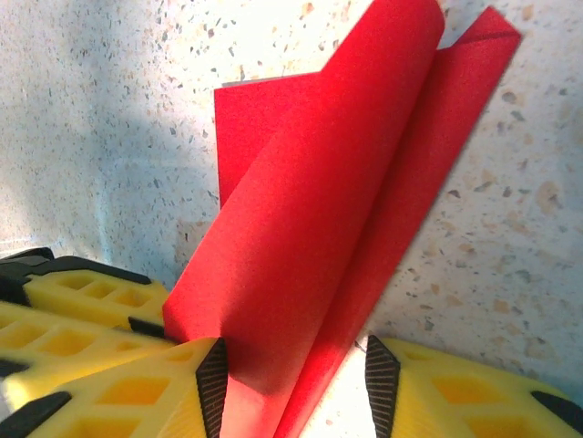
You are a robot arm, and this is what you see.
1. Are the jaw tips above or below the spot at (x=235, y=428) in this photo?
Above.
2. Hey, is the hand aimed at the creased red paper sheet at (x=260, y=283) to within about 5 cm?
Yes.
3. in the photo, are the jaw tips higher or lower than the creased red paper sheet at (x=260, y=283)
Lower.
